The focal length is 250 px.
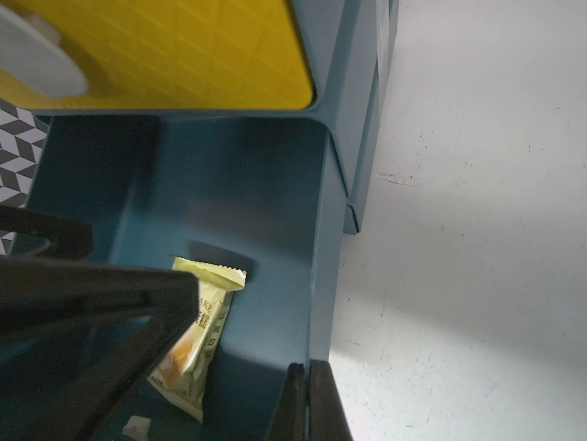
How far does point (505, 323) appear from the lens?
18.3 centimetres

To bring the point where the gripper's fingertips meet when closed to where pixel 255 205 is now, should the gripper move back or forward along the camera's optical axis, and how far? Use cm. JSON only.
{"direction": "forward", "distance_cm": 8.2}

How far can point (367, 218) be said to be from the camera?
0.23 metres

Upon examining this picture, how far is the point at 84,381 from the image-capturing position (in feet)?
0.19

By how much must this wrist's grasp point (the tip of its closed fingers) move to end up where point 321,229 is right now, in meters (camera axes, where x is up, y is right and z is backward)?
(0.049, 0.011, -0.001)

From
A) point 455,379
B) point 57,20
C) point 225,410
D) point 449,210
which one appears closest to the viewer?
point 57,20

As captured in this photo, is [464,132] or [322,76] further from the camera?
[464,132]

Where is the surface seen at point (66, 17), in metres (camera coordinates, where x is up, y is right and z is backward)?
(0.046, -0.055, -0.058)

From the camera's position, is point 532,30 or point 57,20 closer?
point 57,20

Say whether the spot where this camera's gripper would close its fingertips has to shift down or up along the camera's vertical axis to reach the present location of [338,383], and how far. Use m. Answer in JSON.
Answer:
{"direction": "down", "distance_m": 0.068}

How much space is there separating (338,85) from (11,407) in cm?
25.3

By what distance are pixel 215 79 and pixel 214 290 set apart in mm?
126

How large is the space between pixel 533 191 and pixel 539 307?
81mm

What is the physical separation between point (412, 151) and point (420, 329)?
0.467ft

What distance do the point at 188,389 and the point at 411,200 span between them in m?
0.22

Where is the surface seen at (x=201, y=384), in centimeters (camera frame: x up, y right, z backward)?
(-10.1, -6.1, -15.8)

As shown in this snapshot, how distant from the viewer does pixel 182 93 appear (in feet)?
0.24

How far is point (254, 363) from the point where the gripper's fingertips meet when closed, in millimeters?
71

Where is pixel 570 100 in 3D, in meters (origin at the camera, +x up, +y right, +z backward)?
(0.090, 0.222, -0.213)

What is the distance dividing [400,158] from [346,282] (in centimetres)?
11.8

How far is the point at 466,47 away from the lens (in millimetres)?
249

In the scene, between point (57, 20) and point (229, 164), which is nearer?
point (57, 20)

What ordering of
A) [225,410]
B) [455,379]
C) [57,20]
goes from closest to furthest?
1. [57,20]
2. [225,410]
3. [455,379]

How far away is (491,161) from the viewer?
21.6 cm

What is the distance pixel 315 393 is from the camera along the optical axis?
0.07 m

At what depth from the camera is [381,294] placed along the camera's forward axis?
20.7 cm

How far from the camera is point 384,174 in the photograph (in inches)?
9.23
